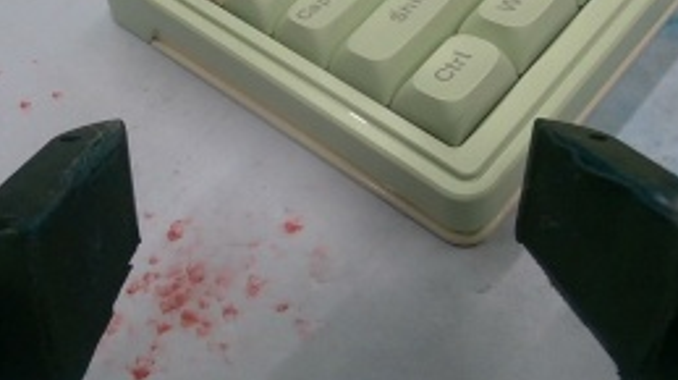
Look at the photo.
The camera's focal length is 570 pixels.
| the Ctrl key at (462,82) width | 22 mm |
